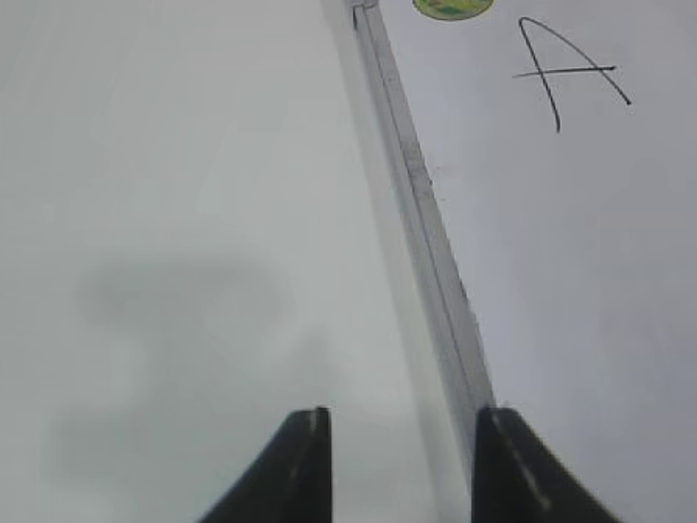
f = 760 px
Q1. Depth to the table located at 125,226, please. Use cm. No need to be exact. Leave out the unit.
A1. 45

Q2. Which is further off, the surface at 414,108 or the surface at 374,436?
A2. surface at 414,108

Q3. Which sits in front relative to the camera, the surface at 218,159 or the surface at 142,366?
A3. surface at 142,366

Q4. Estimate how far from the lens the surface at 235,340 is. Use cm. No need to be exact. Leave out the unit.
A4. 40

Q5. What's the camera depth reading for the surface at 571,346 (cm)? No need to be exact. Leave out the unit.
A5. 37

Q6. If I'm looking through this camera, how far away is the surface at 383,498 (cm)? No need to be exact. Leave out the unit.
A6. 34

